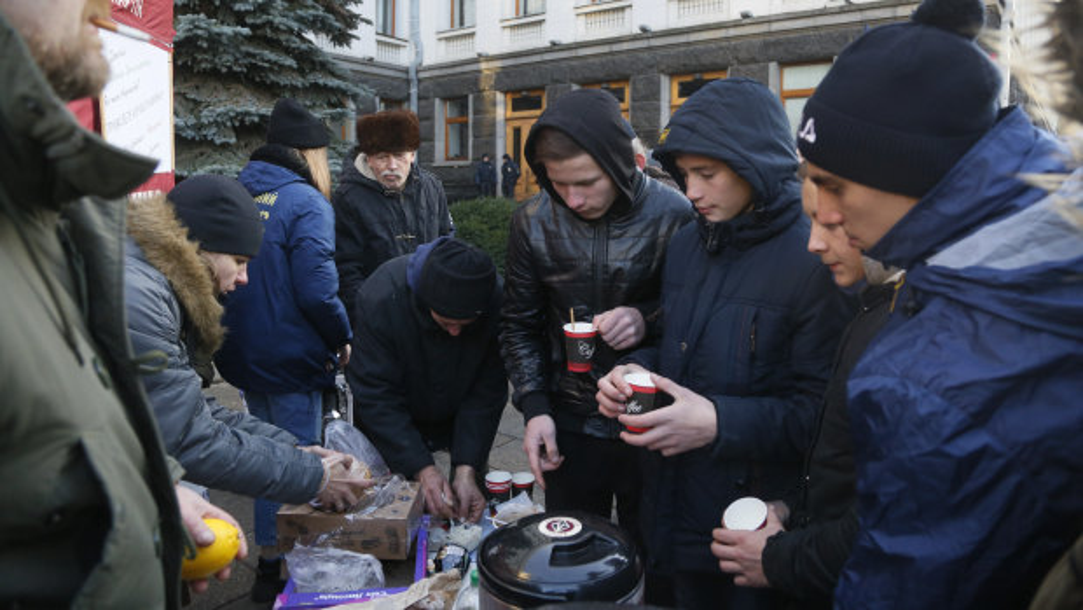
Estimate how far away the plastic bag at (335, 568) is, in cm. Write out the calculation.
Edges: (286, 568), (382, 568)
Physical span ~ 30.4 cm
Span in the image = 382 - 286 = 96 px
Focal length ~ 730 px
Depth = focal length * physical span / span in the image = 730 * 30.4 / 96 = 231.2 cm
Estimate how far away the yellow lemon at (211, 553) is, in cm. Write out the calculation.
Edges: (222, 519), (189, 582)
Physical span ~ 15.3 cm
Span in the image = sqrt((222 - 189)**2 + (582 - 519)**2) = 71 px
Depth = focal length * physical span / span in the image = 730 * 15.3 / 71 = 157.3 cm
